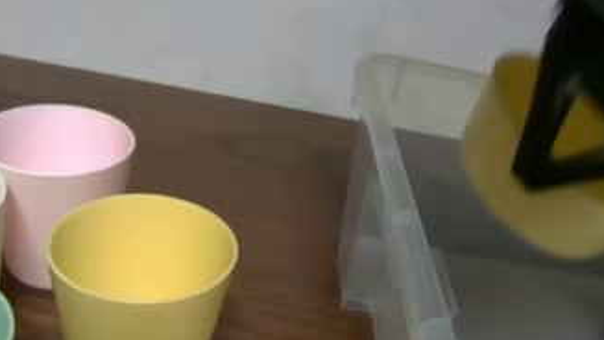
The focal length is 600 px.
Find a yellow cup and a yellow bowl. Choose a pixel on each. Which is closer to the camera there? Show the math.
Yellow cup: at (143, 252), depth ≈ 29.2 cm
Yellow bowl: at (579, 218), depth ≈ 25.9 cm
Comparison: 25.9 < 29.2
Answer: yellow bowl
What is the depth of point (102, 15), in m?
0.563
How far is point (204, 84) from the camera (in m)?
0.600
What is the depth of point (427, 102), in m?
0.372
